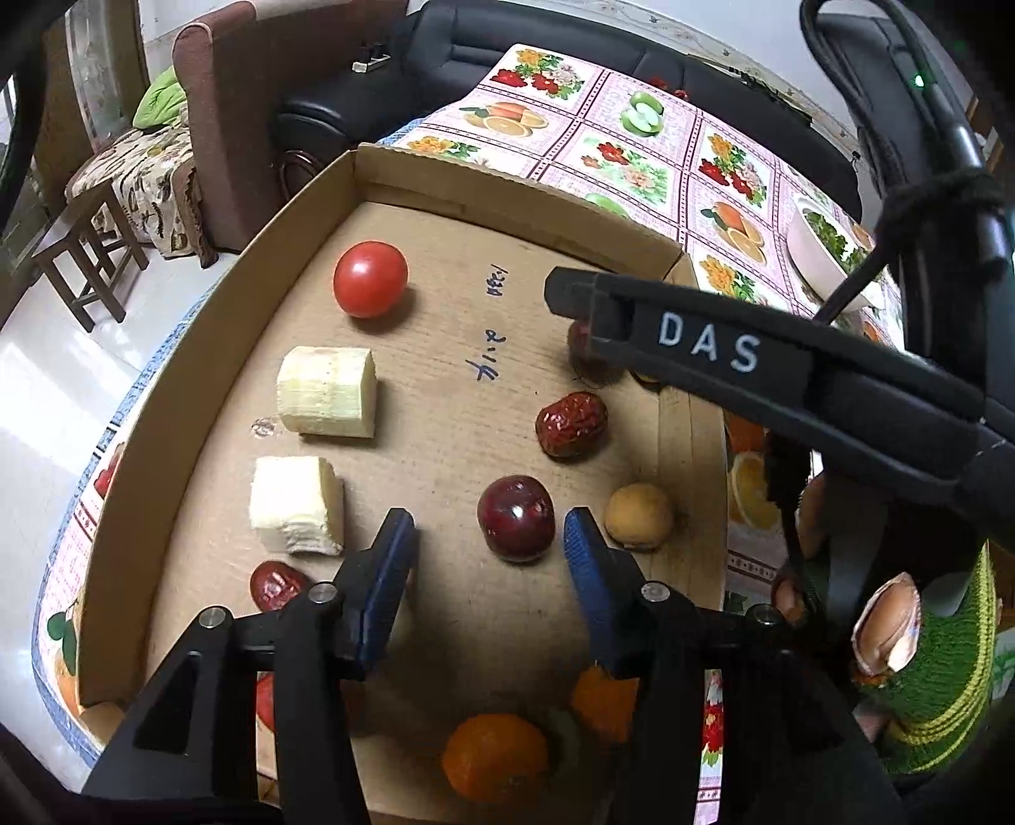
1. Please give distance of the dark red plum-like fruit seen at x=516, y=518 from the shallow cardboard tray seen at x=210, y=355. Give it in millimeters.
134 mm
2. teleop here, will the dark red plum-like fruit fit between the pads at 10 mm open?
No
